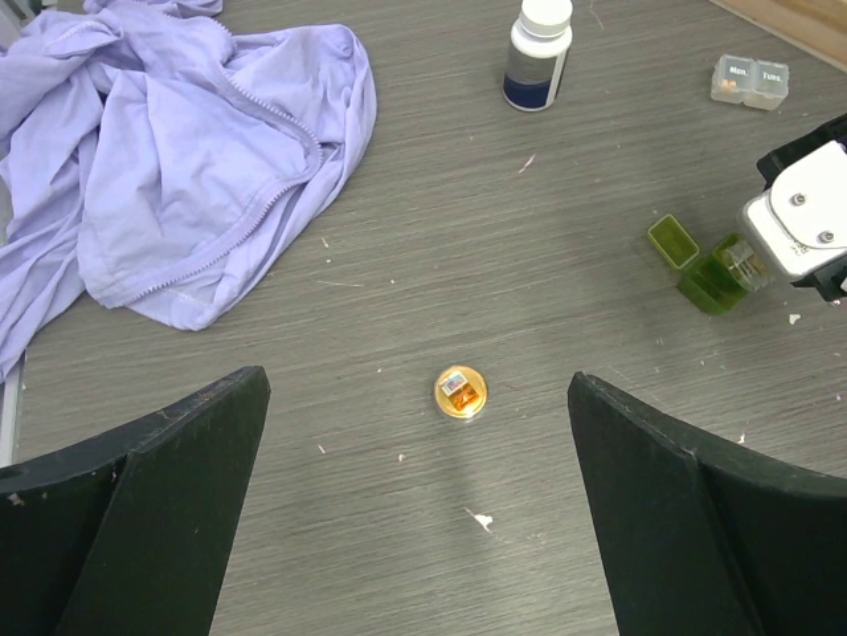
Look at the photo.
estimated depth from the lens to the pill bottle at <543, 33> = 39.9 centimeters
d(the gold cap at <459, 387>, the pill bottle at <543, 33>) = 28.0 centimeters
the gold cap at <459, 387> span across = 3.6 centimeters
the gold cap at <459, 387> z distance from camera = 36.2 centimeters
